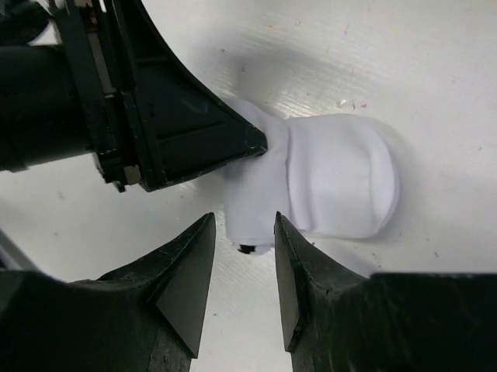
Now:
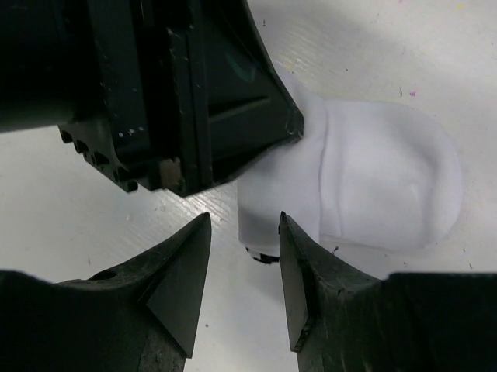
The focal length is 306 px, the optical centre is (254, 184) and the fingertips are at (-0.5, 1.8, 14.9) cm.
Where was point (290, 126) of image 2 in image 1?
[251, 142]
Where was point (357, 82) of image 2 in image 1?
[317, 103]
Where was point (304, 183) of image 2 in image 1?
[275, 186]
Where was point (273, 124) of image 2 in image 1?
[233, 142]
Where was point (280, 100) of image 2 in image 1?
[236, 123]
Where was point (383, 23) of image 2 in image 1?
[333, 53]
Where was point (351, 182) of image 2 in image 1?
[314, 183]
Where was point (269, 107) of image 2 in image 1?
[226, 129]
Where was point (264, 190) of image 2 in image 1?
[240, 194]
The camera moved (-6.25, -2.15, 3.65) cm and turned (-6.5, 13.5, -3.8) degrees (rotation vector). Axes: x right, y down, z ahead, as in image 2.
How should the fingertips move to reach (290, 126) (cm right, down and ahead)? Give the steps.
Match in image 1: (251, 142)
Lens distortion: small
Without the rotation = (251, 142) rotated by (6.5, -13.5, 3.8) degrees = (181, 101)
Shift in x = 181 - 290 = -109 px
Pixels from centre = 181 - 254 = -73 px
Depth = (focal length * move right - pixels from centre * move ahead) / shift = (306 * (-6.25) - (-73) * 3.65) / (-109) = (-1912.5 - (-266.45)) / (-109) = -1646.05 / (-109) = 15.1 cm
Right of the camera = (x - centre x) * depth / focal length = (290 - 254) * 15.1 / 306 = 1.8 cm
Down from the camera = (y - centre y) * depth / focal length = (126 - 184) * 15.1 / 306 = -2.9 cm
From the fingertips = (right, down, depth) - fingertips = (1.8, -2.9, 15.1) - (-0.5, 1.8, 14.9) = (2.3, -4.7, 0.2) cm
Between the fingers? no
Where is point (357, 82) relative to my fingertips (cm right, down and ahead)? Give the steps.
Match in image 1: (317, 103)
Lens distortion: small
Without the rotation = (317, 103) rotated by (6.5, -13.5, 3.8) degrees = (251, 69)
Shift in x = 251 - 357 = -106 px
Pixels from centre = 251 - 254 = -3 px
Depth = (focal length * move right - pixels from centre * move ahead) / shift = (306 * (-6.25) - (-3) * 3.65) / (-106) = (-1912.5 - (-10.95)) / (-106) = -1901.55 / (-106) = 17.9 cm
Right of the camera = (x - centre x) * depth / focal length = (357 - 254) * 17.9 / 306 = 6.0 cm
Down from the camera = (y - centre y) * depth / focal length = (82 - 184) * 17.9 / 306 = -6.0 cm
From the fingertips = (right, down, depth) - fingertips = (6.0, -6.0, 17.9) - (-0.5, 1.8, 14.9) = (6.5, -7.8, 3.0) cm
Between the fingers? no
